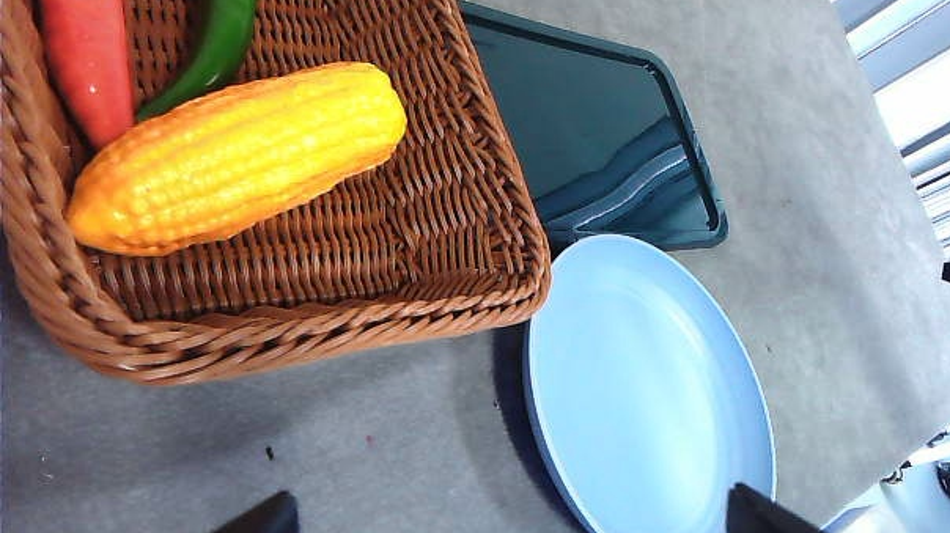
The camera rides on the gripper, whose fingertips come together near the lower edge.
Q: Is the target, the curved green pepper, left or right of where the fingers are?
1: left 2: right
A: 1: left
Q: wrist view, how much up or down to line the jaws with the corn?
1: up: 43 mm 2: down: 43 mm
A: 1: up: 43 mm
Q: From the tips of the fingers, how far forward along the approach axis is the corn?
1: 95 mm 2: 149 mm
A: 2: 149 mm
Q: How far in front of the tool tip does the curved green pepper sit along the approach axis, ignoring sideways offset?
1: 385 mm 2: 210 mm
A: 2: 210 mm
Q: If the gripper were to line up with the corn, would it shift left or right?
1: left 2: right
A: 1: left
Q: How much up-down offset separates the curved green pepper from the TCP's approach line in the tool frame?
1: down: 90 mm 2: up: 90 mm
A: 2: up: 90 mm
